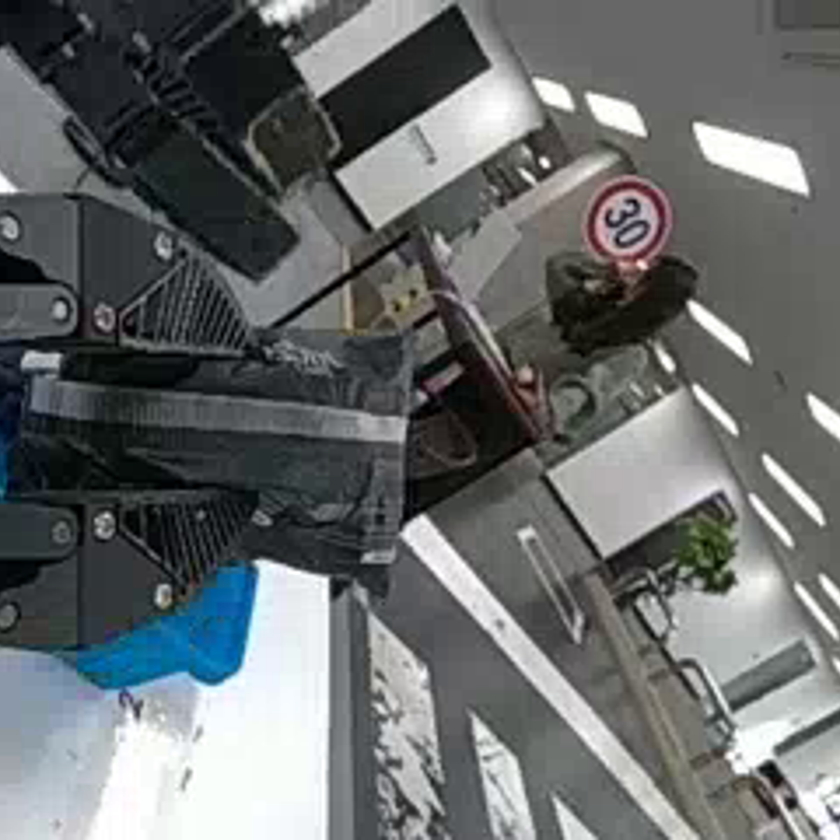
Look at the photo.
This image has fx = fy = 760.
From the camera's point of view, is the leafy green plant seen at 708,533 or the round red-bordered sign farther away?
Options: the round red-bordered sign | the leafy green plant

the leafy green plant

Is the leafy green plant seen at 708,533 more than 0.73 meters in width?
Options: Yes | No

No

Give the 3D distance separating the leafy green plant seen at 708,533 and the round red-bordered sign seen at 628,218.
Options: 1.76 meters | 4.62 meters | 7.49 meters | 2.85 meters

4.62 meters

